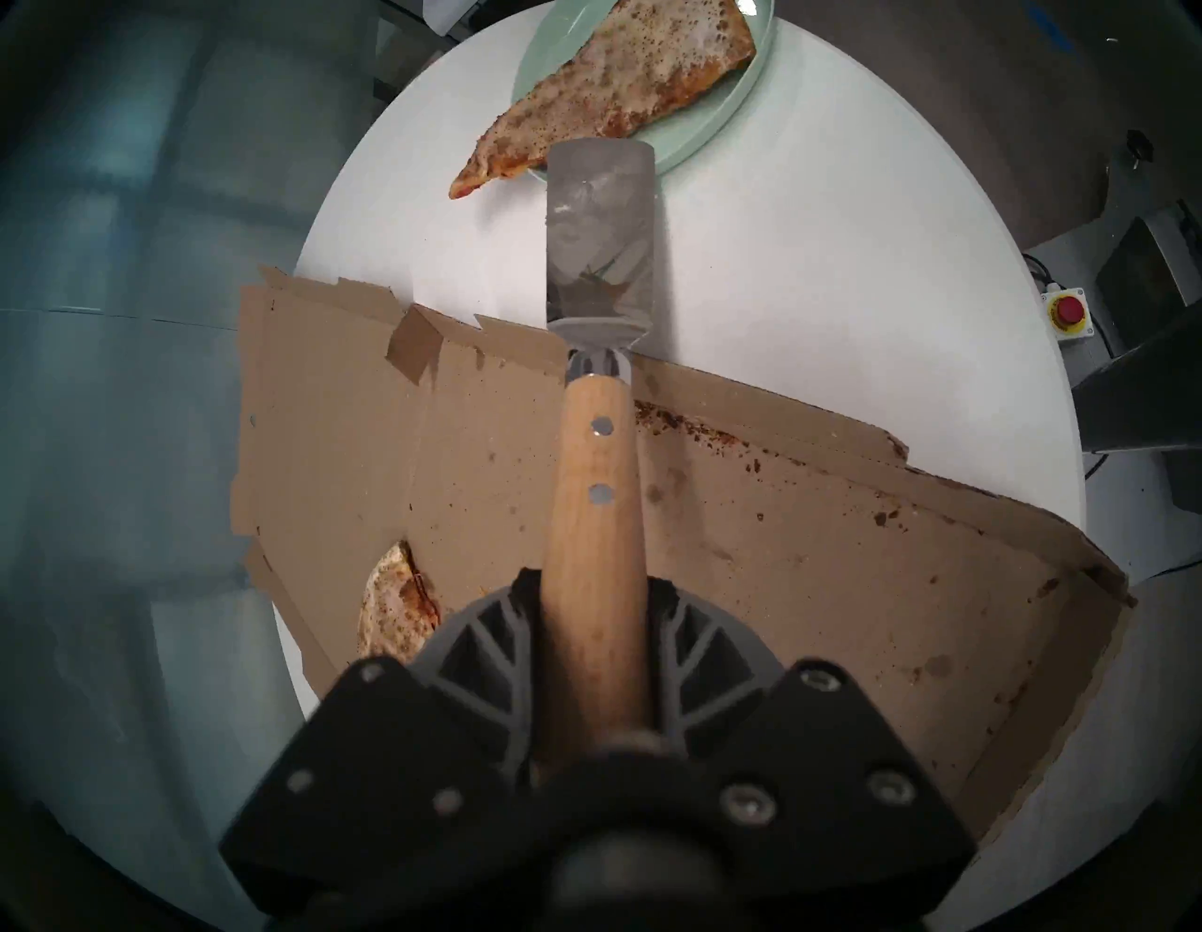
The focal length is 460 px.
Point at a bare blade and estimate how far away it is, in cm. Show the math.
Pixel: (598, 179)
Edges: (547, 243), (653, 244)
Span in the image = √((653 − 547)² + (244 − 243)²) = 106 px
True span ≈ 5.1 cm
Depth = focal length × true span / span in the image = 460 × 5.1 / 106 = 22.1 cm
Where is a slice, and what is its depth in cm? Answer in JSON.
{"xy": [398, 613], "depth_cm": 37.6}
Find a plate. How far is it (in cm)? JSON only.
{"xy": [569, 24], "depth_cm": 26.4}
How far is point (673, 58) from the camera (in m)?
0.212
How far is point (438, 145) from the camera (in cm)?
37.3
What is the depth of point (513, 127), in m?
0.266
